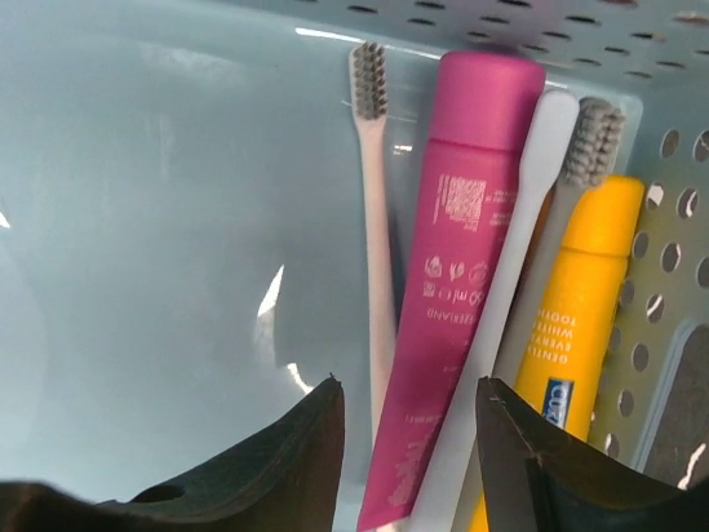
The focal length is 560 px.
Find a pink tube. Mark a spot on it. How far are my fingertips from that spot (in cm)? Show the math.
Where the fingertips would meet: at (388, 382), depth: about 14.9 cm
Pink tube: at (487, 84), depth: about 13.7 cm
Ahead = object depth - fingertip depth = 13.7 - 14.9 = -1.2 cm
Right of the fingertips: about 2.5 cm
Down from the fingertips: about -7.4 cm
Straight-line distance = sqrt(ahead^2 + right^2 + down^2) = sqrt((-1.2)^2 + 2.5^2 + (-7.4)^2) = 7.9 cm
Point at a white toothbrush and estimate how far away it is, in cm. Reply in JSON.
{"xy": [446, 496], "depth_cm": 18.4}
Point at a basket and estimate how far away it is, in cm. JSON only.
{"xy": [118, 134], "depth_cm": 15.8}
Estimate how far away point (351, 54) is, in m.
0.155
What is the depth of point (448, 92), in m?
0.143
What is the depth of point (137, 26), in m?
0.150
